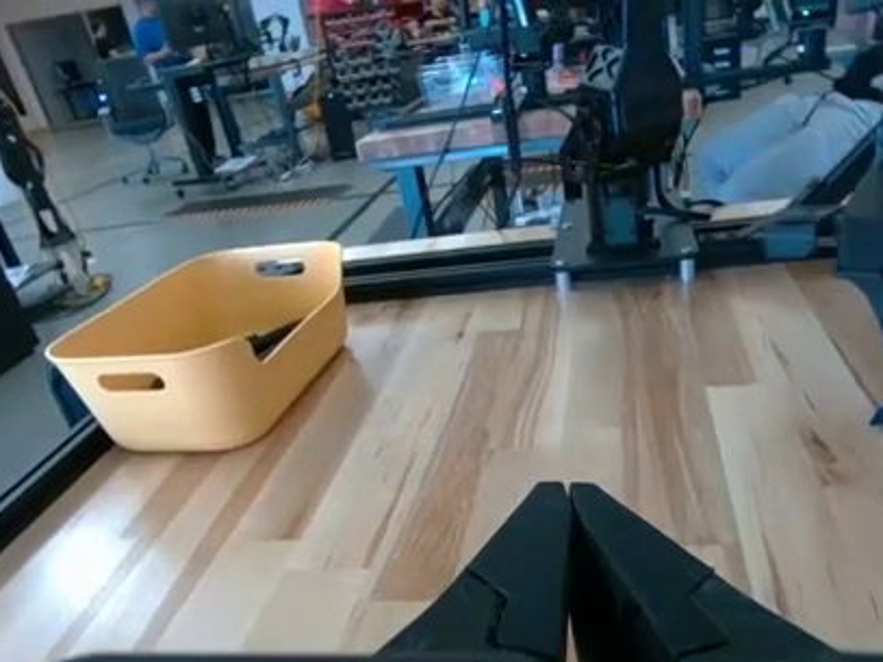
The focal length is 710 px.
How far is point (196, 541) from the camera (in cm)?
38.5
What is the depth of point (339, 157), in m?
5.054
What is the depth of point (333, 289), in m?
0.578
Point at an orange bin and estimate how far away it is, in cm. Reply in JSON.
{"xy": [187, 383], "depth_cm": 42.6}
